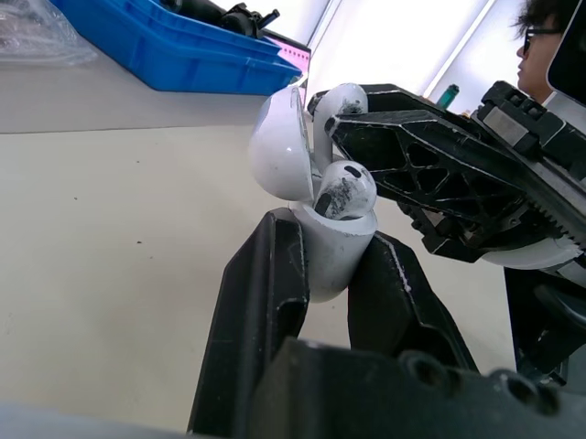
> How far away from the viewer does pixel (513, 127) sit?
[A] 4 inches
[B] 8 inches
A
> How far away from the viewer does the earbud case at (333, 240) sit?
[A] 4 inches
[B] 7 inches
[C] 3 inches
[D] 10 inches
C
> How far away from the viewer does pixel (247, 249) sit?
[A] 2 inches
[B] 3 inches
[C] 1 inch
B
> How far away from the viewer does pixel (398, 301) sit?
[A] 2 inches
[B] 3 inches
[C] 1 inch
B
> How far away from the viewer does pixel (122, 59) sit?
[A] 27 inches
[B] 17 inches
B
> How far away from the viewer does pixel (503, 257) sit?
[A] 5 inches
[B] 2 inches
A
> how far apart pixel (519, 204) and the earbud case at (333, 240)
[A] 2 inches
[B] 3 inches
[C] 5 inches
B
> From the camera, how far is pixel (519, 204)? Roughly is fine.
4 inches
